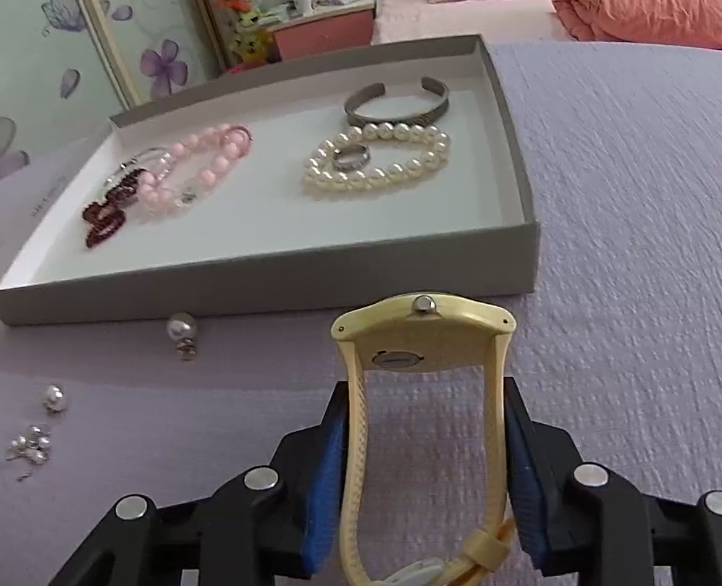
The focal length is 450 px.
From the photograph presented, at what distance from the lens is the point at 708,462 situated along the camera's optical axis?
10.0 cm

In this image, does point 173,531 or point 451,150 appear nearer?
point 173,531

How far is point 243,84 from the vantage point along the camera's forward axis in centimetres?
31.5

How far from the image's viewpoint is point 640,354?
13.1 cm

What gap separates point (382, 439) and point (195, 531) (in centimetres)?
7.9

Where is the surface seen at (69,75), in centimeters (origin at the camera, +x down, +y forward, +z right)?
(-68.6, 110.8, -99.3)

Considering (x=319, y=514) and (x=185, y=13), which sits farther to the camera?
(x=185, y=13)

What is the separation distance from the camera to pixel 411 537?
0.12 metres

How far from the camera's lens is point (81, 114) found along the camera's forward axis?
1.20 meters

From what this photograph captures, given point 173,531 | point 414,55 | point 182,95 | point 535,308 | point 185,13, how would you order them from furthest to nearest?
point 185,13 > point 182,95 > point 414,55 > point 535,308 > point 173,531

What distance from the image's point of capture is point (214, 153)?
0.29 m

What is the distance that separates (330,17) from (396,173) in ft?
5.88

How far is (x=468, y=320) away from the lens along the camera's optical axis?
104 millimetres

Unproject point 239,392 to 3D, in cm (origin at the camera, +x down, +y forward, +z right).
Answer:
(3.8, 16.4, -4.7)

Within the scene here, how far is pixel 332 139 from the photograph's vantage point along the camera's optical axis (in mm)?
249

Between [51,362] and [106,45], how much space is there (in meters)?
1.57

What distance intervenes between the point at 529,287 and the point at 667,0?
1.06 m

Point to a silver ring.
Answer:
(350, 158)
